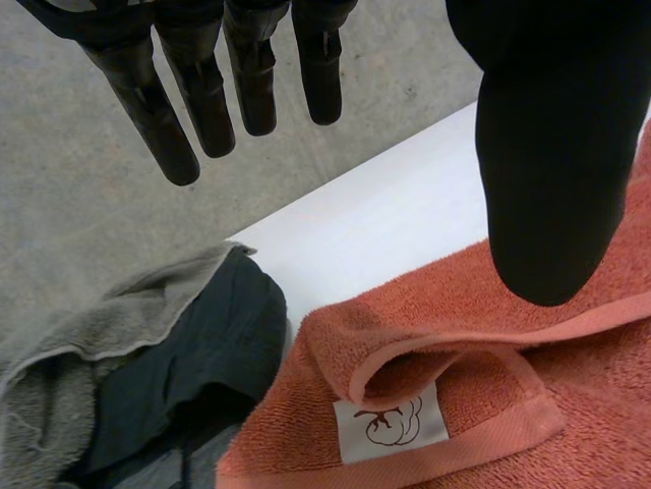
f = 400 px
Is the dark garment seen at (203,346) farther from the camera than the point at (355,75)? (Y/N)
N.
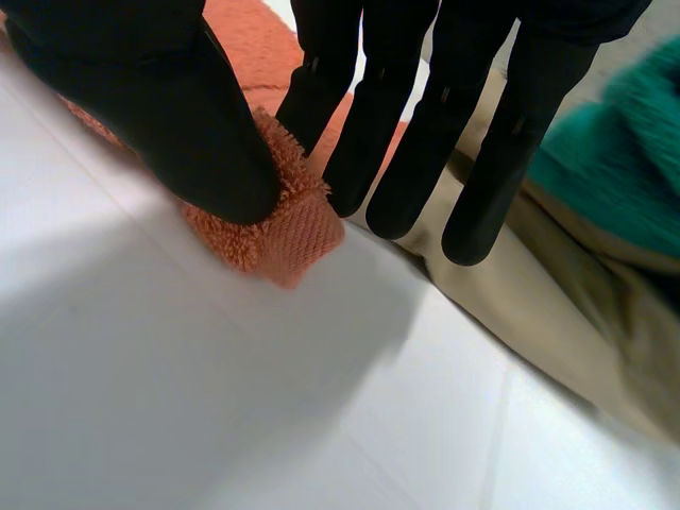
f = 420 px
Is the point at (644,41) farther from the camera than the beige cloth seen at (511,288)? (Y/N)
Y.
